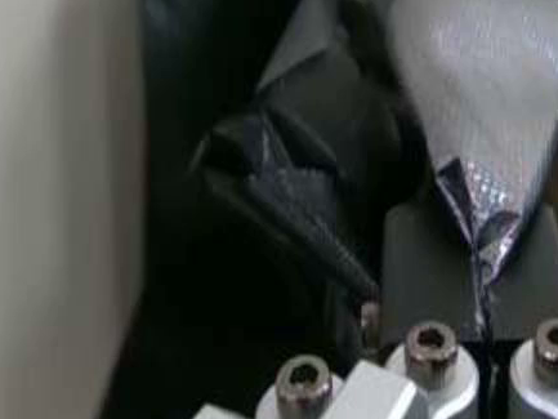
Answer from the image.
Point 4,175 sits 388mm from the camera.
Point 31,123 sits 384mm from the camera.
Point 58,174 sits 397mm from the camera.
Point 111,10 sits 379mm from the camera.
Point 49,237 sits 404mm from the camera.
